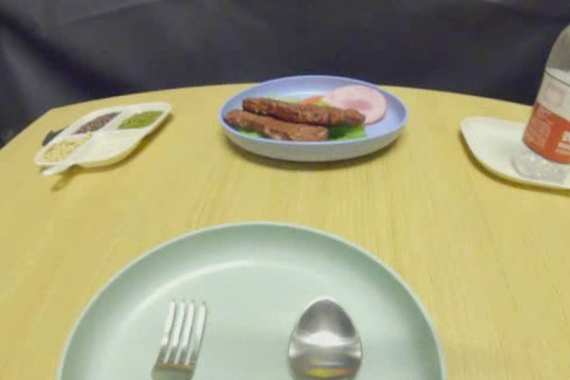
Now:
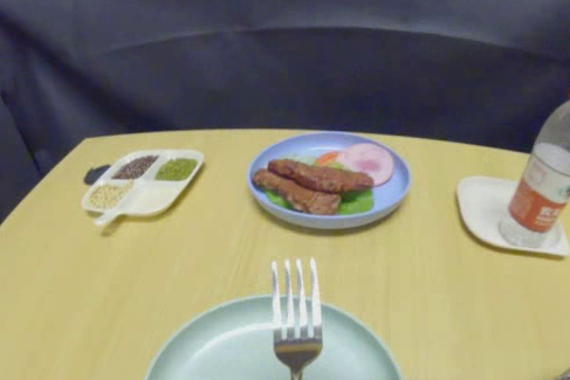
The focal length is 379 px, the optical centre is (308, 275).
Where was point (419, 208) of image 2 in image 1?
[420, 142]
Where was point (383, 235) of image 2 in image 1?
[380, 169]
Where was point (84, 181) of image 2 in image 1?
[41, 143]
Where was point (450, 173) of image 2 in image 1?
[450, 114]
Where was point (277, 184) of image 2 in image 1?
[253, 120]
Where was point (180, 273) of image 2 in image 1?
[135, 216]
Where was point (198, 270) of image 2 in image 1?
[156, 212]
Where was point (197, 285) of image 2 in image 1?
[154, 228]
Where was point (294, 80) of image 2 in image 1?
[272, 36]
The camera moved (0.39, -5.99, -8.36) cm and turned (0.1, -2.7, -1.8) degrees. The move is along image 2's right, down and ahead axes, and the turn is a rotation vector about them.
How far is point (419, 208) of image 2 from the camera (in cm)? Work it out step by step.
Match in image 1: (420, 142)
Lens distortion: too large to triangulate
Depth ~ 45.5 cm
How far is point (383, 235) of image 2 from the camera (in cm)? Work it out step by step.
Match in image 1: (380, 169)
Lens distortion: too large to triangulate
Depth ~ 42.3 cm
